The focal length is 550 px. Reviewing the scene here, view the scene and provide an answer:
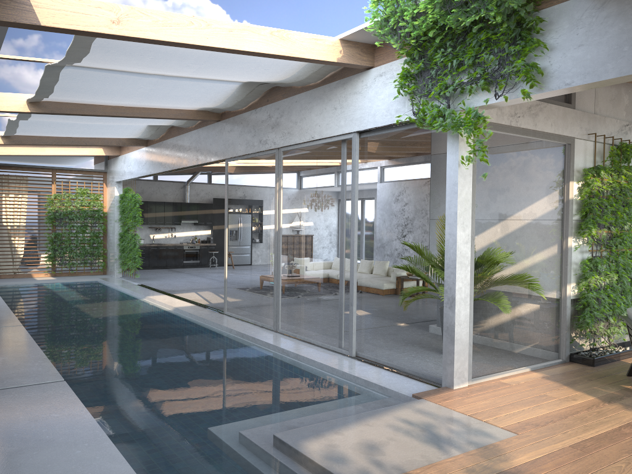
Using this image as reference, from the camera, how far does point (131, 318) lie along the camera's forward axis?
31.2ft

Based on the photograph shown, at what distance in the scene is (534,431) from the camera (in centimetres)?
426

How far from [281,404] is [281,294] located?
121 inches

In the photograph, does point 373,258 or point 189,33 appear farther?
point 373,258

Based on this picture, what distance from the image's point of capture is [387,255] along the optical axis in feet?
20.5

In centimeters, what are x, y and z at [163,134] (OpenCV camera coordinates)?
(-344, -232, 1234)

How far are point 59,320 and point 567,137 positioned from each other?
8.15m

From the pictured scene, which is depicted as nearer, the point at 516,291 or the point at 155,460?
the point at 155,460

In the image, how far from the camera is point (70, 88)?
730 centimetres

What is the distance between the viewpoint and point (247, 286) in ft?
29.3

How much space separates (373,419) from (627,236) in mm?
4411

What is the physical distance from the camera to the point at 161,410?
4890mm

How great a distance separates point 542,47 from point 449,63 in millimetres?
893

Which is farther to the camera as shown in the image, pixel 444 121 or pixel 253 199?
pixel 253 199

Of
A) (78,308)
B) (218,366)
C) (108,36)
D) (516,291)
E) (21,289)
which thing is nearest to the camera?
(108,36)

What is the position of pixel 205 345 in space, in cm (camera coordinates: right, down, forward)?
(-152, 148, 749)

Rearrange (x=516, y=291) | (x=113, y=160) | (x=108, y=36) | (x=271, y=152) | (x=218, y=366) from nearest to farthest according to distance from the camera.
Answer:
(x=108, y=36), (x=516, y=291), (x=218, y=366), (x=271, y=152), (x=113, y=160)

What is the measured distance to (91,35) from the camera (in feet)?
15.4

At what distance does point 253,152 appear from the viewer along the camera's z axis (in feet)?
28.7

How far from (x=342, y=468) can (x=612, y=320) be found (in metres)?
4.62

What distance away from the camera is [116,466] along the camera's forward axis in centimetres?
358

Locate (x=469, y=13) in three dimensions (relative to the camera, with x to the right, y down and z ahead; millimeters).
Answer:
(1317, -1921, 4700)

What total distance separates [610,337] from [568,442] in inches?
129
